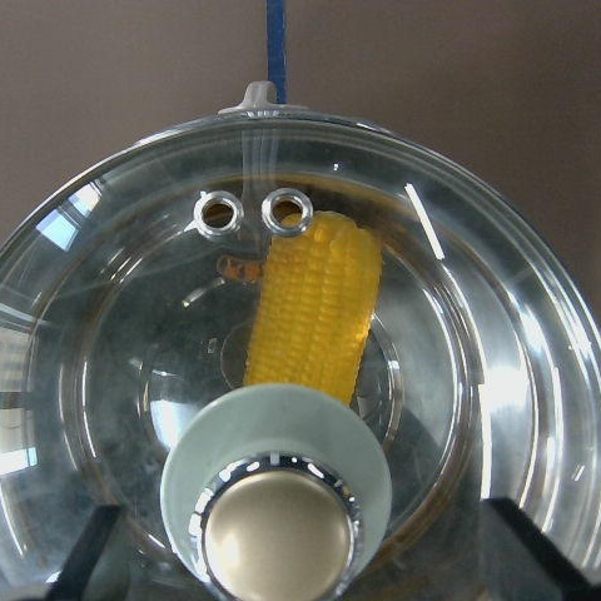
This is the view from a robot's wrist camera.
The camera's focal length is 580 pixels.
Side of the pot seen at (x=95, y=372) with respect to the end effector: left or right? Hmm, left.
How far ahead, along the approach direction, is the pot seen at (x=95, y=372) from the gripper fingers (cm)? Roughly 11.0 cm ahead of the tips.
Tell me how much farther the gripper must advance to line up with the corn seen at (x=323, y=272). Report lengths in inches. 3.2 in forward.
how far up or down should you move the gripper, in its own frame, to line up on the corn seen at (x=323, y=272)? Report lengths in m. The gripper should go 0.063 m up.
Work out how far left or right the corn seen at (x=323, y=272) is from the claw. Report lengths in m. My estimate is 0.015 m to the right.
